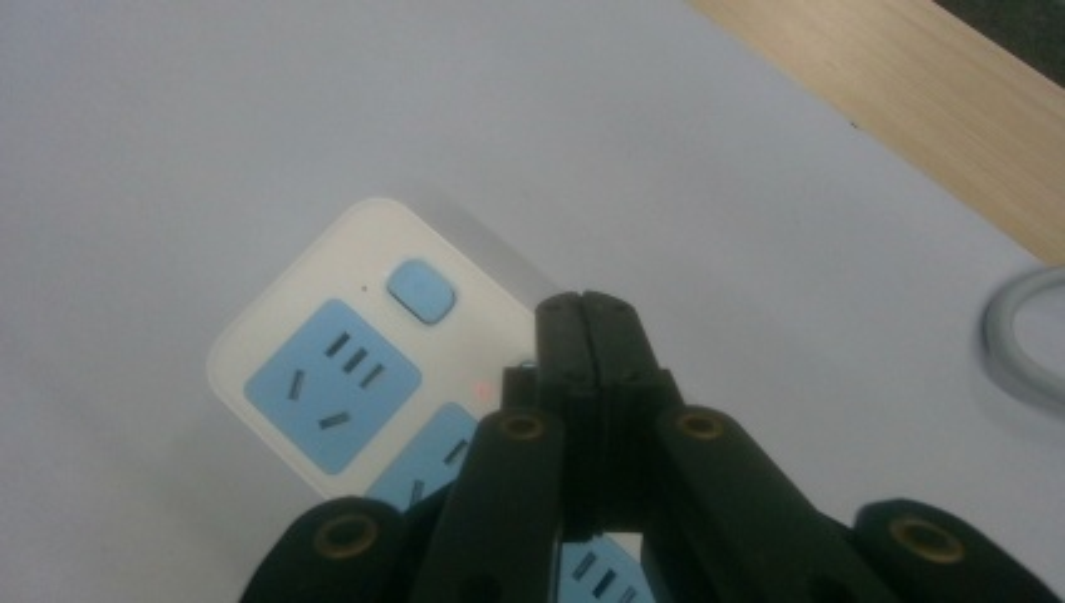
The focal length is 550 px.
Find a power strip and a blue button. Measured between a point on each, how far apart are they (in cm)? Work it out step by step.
Power strip: at (360, 358), depth: about 14.3 cm
Blue button: at (420, 287), depth: about 14.8 cm
Offset across the image: about 2.4 cm
Depth offset = 14.8 - 14.3 = 0.5 cm
Total distance = sqrt(offset across the image^2 + depth offset^2) = sqrt(2.4^2 + 0.5^2) = 2.5 cm
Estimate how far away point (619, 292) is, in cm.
18.3
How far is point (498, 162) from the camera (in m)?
0.191
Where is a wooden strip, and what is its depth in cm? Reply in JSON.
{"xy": [963, 109], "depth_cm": 23.3}
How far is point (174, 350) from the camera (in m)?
0.170
